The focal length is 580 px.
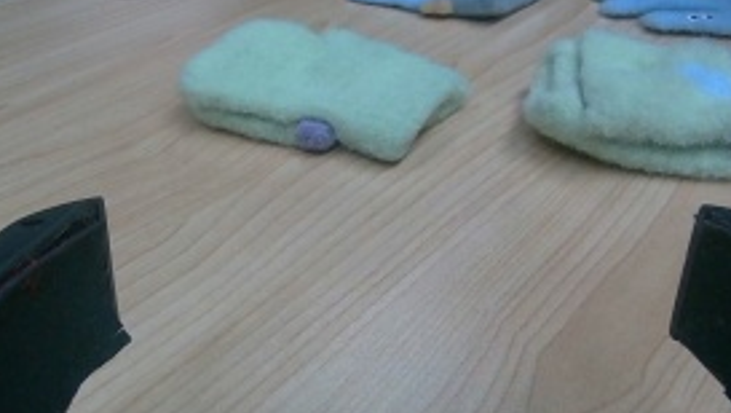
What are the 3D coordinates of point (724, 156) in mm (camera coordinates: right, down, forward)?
(123, -17, 205)

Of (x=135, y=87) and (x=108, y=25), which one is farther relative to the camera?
(x=108, y=25)

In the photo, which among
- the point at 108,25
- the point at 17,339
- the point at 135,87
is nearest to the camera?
the point at 17,339

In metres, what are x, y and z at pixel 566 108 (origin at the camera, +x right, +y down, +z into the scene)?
(0.072, -0.035, 0.211)

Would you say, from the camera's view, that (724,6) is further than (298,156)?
Yes

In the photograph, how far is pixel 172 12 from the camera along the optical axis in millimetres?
373

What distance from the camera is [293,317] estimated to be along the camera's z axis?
6.58 inches

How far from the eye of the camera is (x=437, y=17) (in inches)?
13.12

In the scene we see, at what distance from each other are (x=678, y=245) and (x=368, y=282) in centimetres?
9.6

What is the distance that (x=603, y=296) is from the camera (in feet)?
0.550

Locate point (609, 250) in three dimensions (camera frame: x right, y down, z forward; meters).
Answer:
(0.075, 0.014, 0.182)

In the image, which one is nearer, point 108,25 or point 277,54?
point 277,54

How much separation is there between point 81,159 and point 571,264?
0.643 feet

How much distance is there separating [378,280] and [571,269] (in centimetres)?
5.8

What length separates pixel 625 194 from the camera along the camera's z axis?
20.2cm

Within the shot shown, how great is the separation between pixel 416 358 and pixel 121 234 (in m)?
0.113

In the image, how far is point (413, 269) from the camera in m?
0.180

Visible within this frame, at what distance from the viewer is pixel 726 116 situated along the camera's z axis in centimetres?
19.9

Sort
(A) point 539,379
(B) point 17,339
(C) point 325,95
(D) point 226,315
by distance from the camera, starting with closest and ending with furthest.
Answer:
(B) point 17,339 → (A) point 539,379 → (D) point 226,315 → (C) point 325,95

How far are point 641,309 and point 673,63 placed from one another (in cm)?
11.0

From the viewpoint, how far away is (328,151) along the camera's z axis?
0.233 meters

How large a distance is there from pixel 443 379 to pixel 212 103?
15.2 centimetres

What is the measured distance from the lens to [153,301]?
175mm
